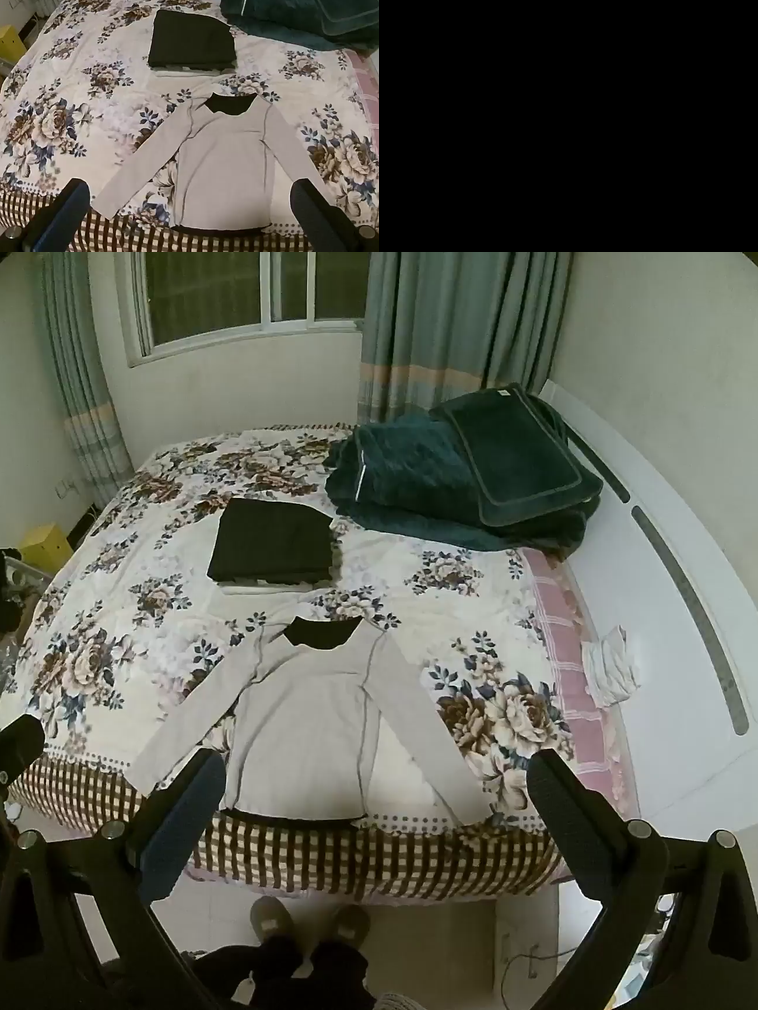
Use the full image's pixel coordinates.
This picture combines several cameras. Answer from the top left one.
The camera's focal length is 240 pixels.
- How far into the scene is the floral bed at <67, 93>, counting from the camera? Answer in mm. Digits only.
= 926
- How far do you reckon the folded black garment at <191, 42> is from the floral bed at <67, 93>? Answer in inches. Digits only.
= 22
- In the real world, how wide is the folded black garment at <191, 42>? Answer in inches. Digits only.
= 13
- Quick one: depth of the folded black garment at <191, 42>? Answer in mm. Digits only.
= 908
